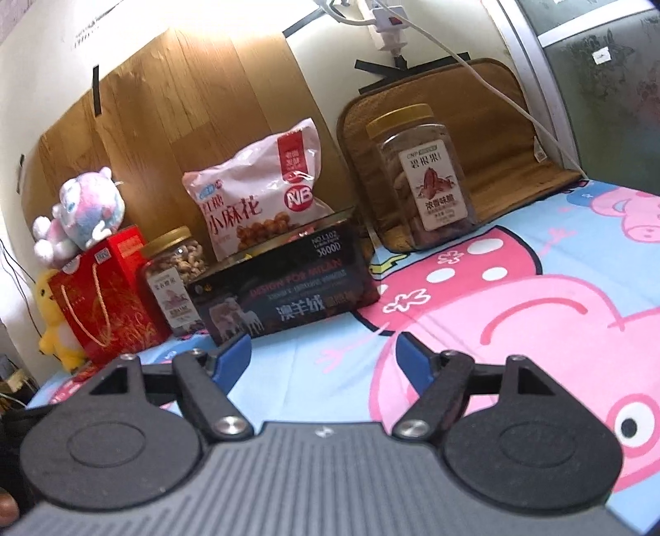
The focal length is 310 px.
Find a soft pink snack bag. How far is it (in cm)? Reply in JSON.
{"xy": [258, 196], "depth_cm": 44.2}
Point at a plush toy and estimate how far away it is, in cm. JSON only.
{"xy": [74, 356], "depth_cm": 47.1}
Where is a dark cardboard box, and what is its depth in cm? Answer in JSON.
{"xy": [310, 274], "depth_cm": 29.4}
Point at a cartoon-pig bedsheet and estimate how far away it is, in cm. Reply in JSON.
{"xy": [557, 283], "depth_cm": 18.1}
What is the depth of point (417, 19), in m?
0.407
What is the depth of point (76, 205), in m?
0.400
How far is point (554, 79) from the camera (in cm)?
35.0
